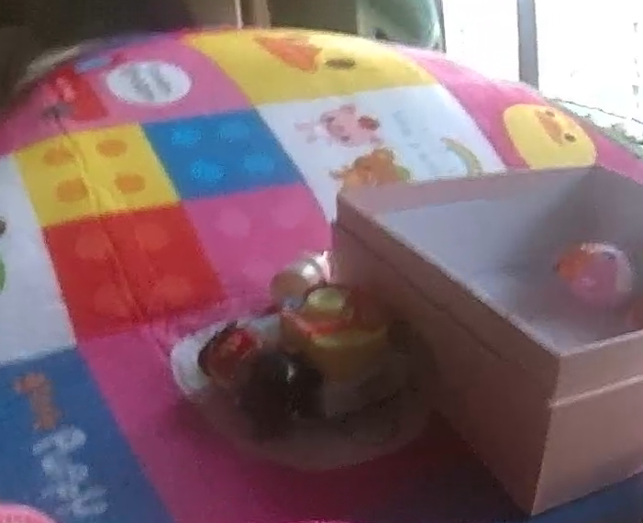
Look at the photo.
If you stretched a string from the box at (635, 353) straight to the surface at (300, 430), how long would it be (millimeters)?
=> 145 millimetres.
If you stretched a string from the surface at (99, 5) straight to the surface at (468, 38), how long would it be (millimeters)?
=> 2153 millimetres.
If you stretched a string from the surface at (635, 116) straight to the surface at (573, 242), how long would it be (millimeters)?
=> 2327 millimetres.
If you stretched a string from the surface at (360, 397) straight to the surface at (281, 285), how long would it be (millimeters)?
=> 107 millimetres.
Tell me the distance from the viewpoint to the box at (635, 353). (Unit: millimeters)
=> 225 millimetres.
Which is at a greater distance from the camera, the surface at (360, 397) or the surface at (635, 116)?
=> The surface at (635, 116).
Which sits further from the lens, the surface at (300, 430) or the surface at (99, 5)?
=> The surface at (99, 5).
